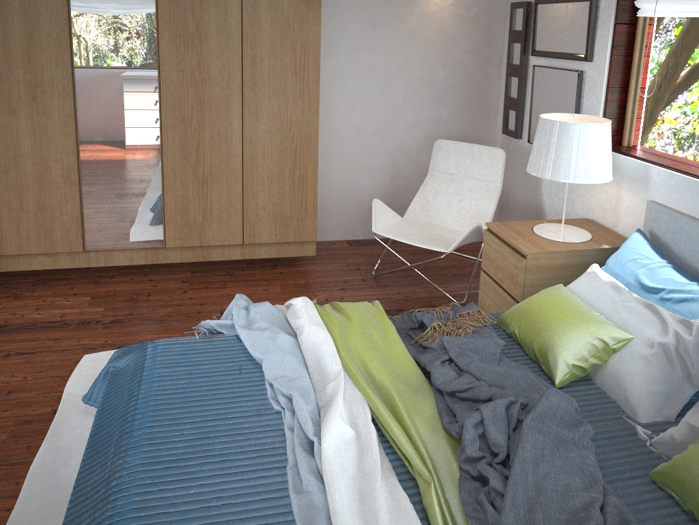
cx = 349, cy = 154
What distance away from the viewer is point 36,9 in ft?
9.93

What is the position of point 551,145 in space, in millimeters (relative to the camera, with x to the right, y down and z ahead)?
(948, -42, 2800)

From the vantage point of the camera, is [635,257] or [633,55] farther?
[633,55]

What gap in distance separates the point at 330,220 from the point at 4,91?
2169mm

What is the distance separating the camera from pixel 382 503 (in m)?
1.46

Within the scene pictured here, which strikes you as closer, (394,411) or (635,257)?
(394,411)

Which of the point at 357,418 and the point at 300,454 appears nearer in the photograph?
the point at 300,454

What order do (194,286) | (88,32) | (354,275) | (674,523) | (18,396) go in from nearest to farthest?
(674,523) < (18,396) < (88,32) < (194,286) < (354,275)

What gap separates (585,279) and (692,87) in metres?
1.06

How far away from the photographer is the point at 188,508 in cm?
150

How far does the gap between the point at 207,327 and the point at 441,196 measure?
1.91m

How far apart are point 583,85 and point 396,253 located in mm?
1422

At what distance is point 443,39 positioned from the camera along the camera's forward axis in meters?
4.14

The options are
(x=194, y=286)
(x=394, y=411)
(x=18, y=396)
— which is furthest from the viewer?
(x=194, y=286)

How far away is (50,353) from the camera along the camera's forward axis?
2715 millimetres

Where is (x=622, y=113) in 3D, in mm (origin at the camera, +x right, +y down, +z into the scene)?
(1466, -217, 3203)

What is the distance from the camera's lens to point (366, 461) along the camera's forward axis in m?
1.62

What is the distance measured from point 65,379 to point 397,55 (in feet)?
8.97

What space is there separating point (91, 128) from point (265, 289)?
4.29ft

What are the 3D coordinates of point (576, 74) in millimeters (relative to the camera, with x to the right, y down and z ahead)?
(1267, -443, 3325)

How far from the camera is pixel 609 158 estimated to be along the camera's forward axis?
9.20 ft

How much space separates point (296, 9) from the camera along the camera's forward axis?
330 cm

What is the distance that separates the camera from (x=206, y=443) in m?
1.73
